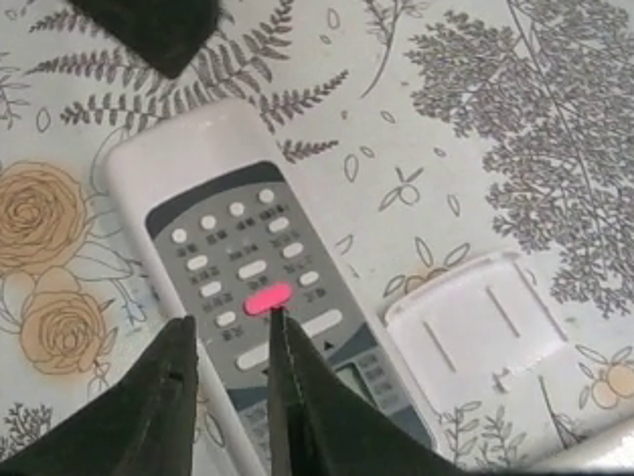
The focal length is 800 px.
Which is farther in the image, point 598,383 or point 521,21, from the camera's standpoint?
point 521,21

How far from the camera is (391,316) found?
9.57 inches

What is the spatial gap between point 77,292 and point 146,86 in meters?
0.077

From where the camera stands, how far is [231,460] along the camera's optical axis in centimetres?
22.9

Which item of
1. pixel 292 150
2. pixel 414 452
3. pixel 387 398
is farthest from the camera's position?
pixel 292 150

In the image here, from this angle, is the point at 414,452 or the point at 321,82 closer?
the point at 414,452

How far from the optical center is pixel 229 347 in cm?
22.4

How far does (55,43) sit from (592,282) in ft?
0.650

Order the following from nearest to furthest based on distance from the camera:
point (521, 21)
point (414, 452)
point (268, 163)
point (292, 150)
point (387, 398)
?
1. point (414, 452)
2. point (387, 398)
3. point (268, 163)
4. point (292, 150)
5. point (521, 21)

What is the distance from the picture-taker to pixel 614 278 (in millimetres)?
262

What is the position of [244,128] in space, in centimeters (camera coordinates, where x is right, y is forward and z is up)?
(-2.3, 25.1, 3.5)

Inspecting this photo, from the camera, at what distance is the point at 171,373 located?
0.112 metres

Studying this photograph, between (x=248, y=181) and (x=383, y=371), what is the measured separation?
2.75 inches

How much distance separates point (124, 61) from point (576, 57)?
0.160 m

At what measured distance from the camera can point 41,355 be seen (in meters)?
0.235

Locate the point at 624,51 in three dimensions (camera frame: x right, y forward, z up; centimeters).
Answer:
(10.9, 29.5, 6.7)

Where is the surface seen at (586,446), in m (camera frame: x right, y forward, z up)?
(0.075, 0.230, -0.058)

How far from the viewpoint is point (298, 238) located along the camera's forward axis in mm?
238

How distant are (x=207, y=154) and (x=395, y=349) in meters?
0.082

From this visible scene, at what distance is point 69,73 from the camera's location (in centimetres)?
27.1

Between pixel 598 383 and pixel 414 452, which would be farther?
pixel 598 383

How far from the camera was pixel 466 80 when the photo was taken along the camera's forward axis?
28.4 centimetres

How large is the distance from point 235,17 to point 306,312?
11.8cm
